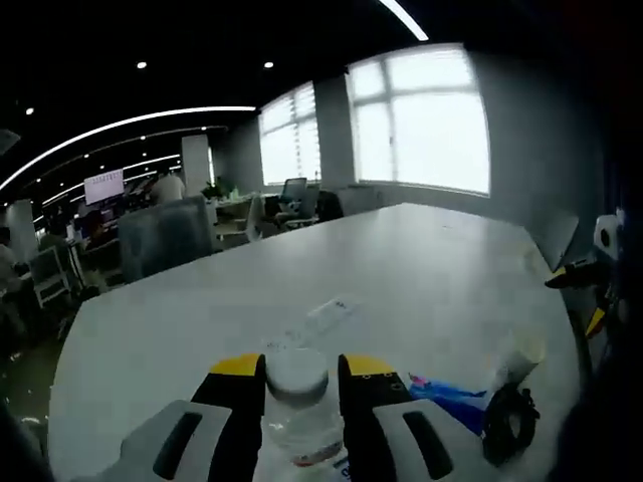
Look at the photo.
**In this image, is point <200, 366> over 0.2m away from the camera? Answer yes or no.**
Yes.

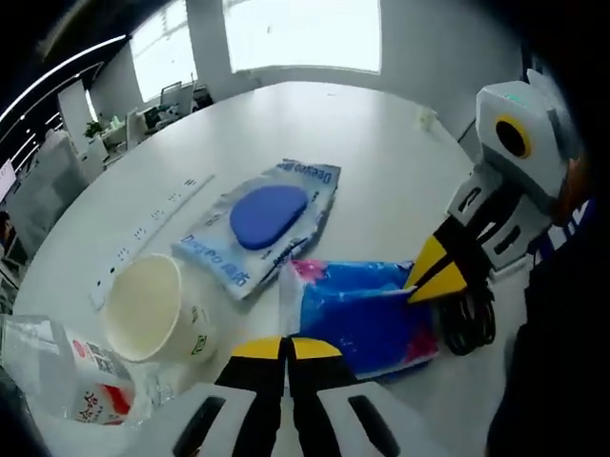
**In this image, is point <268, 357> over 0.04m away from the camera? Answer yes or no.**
Yes.

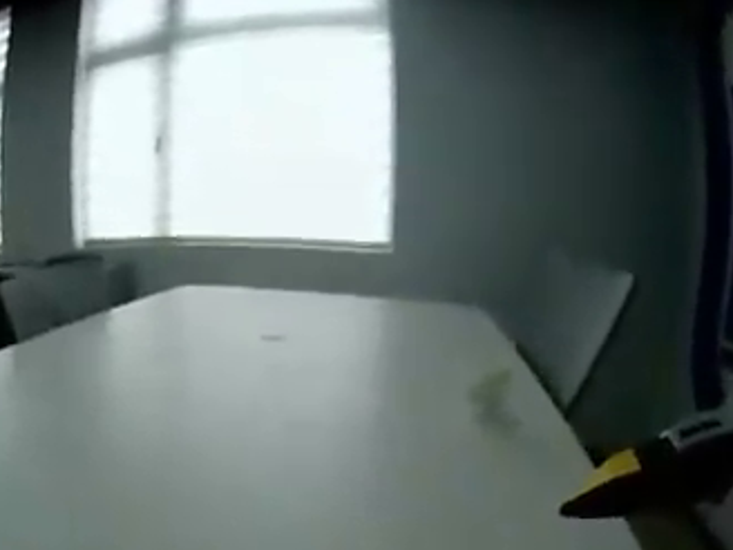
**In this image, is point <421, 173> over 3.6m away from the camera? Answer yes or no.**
No.

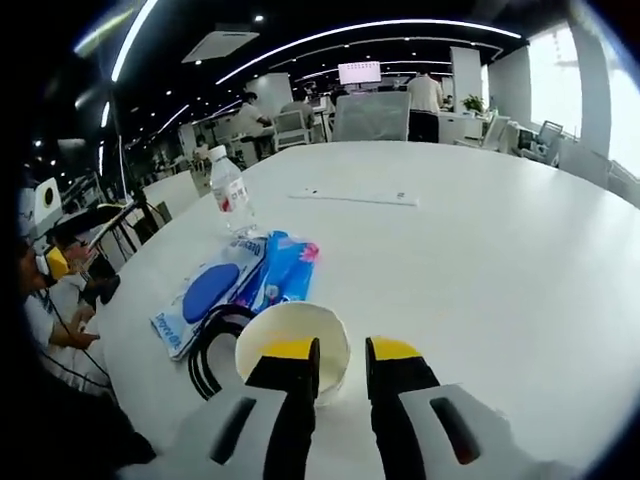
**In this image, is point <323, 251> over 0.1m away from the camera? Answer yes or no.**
Yes.

